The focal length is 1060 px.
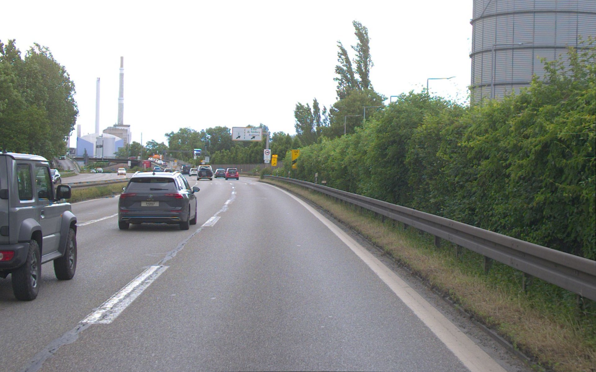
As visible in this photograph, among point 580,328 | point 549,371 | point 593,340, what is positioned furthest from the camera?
point 580,328

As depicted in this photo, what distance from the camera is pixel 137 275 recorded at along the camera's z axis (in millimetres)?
15199

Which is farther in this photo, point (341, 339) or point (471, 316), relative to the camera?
point (471, 316)

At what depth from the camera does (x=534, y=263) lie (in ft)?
35.4

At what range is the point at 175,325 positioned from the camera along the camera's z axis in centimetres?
1040

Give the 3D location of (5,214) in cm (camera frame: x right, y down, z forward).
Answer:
(-295, 32, 1080)

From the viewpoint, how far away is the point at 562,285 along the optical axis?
9373 millimetres

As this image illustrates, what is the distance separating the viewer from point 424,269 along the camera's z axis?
49.3 ft

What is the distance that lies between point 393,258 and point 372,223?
319 inches

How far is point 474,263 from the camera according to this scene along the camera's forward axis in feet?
47.1

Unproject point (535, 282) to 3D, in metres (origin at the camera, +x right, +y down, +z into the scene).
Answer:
(2.43, 1.02, 10.79)

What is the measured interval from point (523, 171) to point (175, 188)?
45.4 ft

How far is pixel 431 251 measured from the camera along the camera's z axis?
17.5 metres

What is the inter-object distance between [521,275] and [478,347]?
2.70m

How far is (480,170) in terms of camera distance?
17.9 metres

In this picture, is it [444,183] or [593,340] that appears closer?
[593,340]

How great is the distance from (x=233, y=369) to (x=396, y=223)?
1530 centimetres

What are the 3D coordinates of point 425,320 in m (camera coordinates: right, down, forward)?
(1.33, 1.42, 10.95)

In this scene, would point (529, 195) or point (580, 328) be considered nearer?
point (580, 328)

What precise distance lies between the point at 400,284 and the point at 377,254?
5.33 m

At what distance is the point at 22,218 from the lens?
1147 cm

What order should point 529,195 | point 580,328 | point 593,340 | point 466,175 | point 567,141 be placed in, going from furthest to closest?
point 466,175
point 529,195
point 567,141
point 580,328
point 593,340

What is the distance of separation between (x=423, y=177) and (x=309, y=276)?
9.34 metres
